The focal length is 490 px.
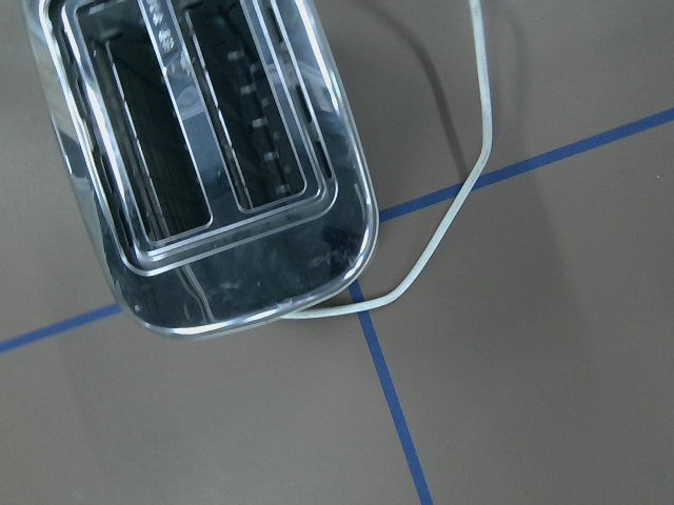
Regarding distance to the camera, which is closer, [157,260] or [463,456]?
[157,260]

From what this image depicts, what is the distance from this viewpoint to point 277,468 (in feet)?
1.448

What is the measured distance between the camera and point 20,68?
0.474 m

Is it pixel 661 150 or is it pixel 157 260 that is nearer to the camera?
pixel 157 260

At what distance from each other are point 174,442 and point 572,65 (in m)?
0.490

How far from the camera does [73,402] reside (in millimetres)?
462

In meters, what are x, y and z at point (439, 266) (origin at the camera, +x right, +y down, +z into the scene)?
(0.090, 0.011, 0.430)

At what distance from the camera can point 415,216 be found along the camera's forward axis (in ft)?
1.420

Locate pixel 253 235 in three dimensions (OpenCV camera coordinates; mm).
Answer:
(-44, -10, 256)

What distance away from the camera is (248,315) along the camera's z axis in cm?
25.9

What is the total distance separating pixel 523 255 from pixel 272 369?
0.803 feet

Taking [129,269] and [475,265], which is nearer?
[129,269]

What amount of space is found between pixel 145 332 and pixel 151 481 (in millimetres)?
138

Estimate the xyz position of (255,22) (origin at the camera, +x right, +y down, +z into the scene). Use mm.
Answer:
(-44, -124, 261)

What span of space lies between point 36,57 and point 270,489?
381 mm

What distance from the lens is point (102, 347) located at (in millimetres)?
461

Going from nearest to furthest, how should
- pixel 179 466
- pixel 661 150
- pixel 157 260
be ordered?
pixel 157 260, pixel 661 150, pixel 179 466

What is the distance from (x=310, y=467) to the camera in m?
0.438

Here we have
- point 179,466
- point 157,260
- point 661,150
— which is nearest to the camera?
point 157,260

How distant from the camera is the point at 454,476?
0.426m

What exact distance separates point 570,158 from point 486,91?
93 millimetres

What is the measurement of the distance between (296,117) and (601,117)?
0.979 feet

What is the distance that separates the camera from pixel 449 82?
0.432 m
